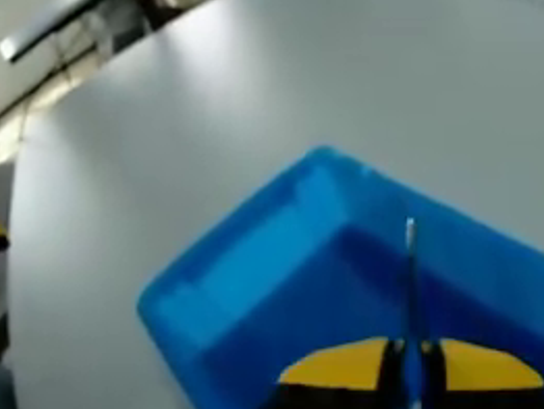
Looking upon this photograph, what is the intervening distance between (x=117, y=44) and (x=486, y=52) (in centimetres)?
224.3

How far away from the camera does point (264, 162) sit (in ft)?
1.08

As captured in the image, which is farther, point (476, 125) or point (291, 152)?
point (291, 152)

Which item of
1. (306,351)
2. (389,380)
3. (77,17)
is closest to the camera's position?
(389,380)

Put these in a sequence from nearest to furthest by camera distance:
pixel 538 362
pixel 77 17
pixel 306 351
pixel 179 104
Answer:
pixel 538 362 → pixel 306 351 → pixel 179 104 → pixel 77 17

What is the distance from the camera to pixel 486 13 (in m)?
0.37

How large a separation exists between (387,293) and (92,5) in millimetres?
756

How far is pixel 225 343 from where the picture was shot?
227mm

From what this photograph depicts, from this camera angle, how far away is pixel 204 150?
37.6 cm

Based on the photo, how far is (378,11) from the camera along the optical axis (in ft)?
1.47

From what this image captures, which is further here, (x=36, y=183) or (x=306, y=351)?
(x=36, y=183)

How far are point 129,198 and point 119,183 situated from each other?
32mm

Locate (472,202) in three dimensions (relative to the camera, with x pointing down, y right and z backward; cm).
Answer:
(0.1, 11.0, -22.8)

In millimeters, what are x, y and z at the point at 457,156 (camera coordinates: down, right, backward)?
(-28, 115, -256)

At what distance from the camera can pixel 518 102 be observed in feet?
0.87

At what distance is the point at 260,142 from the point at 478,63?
0.19 meters

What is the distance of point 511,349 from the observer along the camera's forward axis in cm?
15.9

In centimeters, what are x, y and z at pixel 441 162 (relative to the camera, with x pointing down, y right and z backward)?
(-2.5, 10.4, -25.8)

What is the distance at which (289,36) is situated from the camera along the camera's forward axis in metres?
0.49

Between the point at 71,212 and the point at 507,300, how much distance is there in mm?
373

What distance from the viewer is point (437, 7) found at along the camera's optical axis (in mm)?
411

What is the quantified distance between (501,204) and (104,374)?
0.26m

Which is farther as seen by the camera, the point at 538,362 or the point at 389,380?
the point at 538,362
